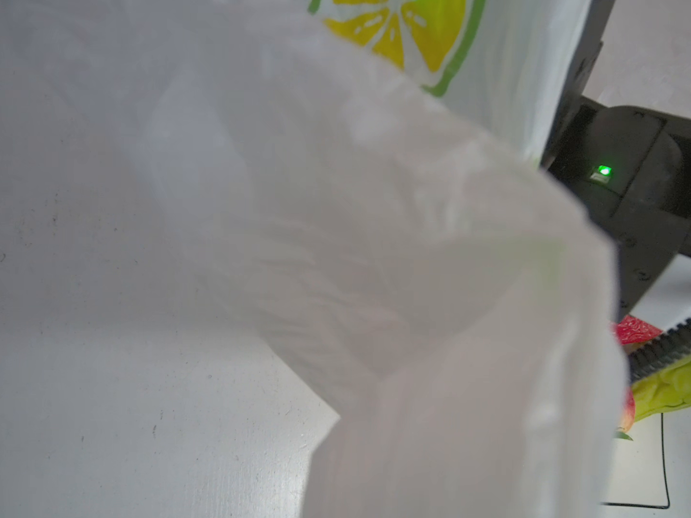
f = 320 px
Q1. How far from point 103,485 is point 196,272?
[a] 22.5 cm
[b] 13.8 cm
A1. b

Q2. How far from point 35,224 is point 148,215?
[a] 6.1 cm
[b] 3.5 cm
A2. a

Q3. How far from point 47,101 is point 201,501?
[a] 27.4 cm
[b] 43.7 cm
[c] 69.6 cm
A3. a

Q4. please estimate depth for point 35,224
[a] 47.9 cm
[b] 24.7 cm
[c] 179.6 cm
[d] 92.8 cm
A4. b

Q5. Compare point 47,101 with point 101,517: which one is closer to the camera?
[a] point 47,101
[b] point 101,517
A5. b

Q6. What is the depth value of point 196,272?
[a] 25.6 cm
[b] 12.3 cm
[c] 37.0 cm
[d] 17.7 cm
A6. a

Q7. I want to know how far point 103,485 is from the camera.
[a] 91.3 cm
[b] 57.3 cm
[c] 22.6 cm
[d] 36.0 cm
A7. c

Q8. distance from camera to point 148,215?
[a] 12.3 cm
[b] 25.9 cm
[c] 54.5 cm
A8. b

